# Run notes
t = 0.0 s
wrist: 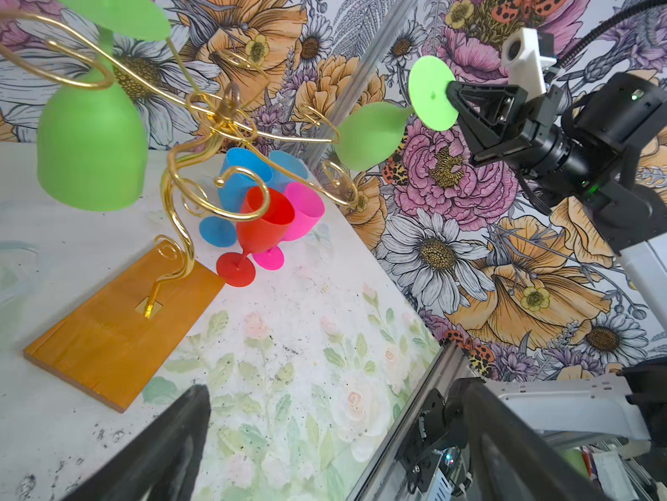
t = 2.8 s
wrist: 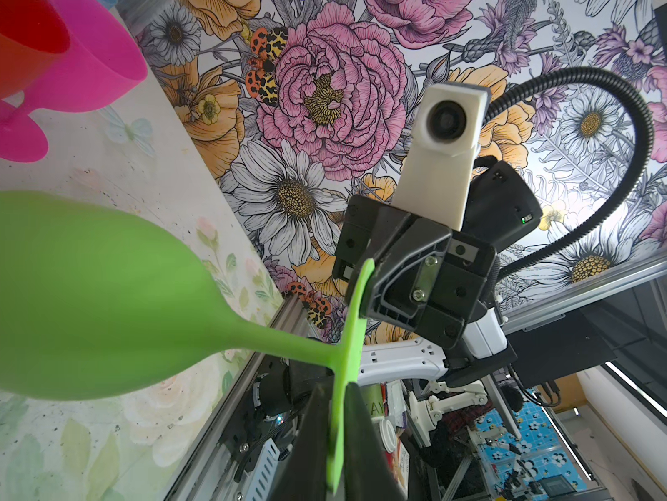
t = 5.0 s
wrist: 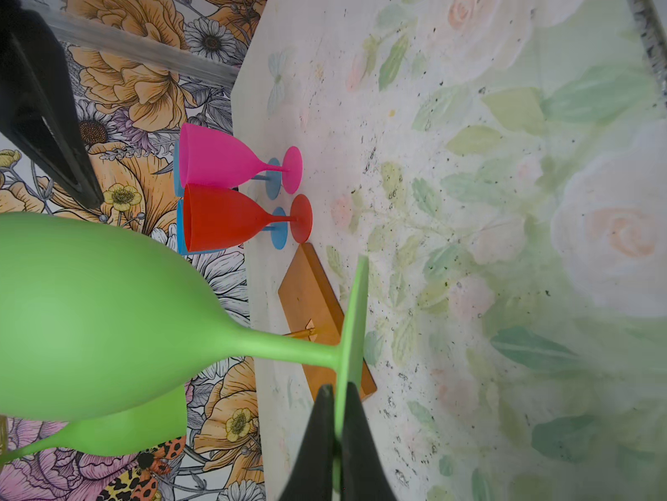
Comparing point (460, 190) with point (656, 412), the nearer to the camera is point (656, 412).
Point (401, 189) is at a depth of 28.3 centimeters.
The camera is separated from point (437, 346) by 25.7 centimeters.
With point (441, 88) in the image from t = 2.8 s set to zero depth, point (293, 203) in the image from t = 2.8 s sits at 57.5 centimeters.
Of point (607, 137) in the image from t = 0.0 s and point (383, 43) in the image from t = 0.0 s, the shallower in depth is point (607, 137) in the image from t = 0.0 s.
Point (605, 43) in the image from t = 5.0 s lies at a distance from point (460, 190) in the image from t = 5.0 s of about 11.0 centimeters.
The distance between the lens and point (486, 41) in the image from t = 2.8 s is 57.0 centimeters.
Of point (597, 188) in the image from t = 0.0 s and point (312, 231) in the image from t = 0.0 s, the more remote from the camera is point (312, 231) in the image from t = 0.0 s.
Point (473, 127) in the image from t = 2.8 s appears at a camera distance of 14.9 centimeters.
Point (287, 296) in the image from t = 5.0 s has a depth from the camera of 47.1 centimeters.
